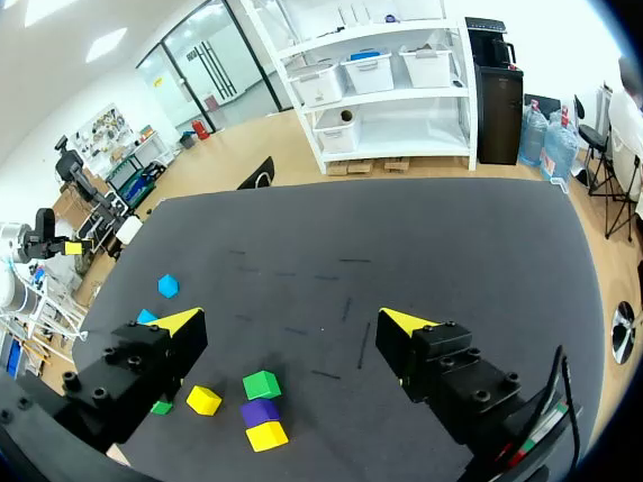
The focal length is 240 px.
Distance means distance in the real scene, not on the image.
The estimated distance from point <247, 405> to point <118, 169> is 4.50 metres.
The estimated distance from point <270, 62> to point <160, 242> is 3.26 metres.
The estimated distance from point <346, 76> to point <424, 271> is 1.46 metres.
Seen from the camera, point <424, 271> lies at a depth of 0.29 metres.
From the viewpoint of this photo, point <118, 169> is 2.83 metres away.
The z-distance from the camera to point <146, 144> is 3.49 metres.
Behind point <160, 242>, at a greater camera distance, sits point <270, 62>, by 2.05 metres.
